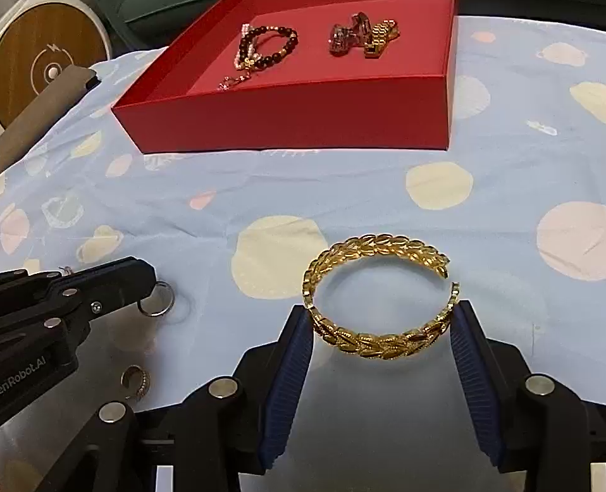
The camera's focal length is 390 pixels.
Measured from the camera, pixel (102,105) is 38.1 cm away.
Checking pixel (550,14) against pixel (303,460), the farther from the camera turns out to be pixel (550,14).
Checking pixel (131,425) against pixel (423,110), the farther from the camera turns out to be pixel (423,110).
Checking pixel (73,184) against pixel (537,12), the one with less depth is pixel (73,184).
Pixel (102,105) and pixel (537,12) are 83.6 cm apart.
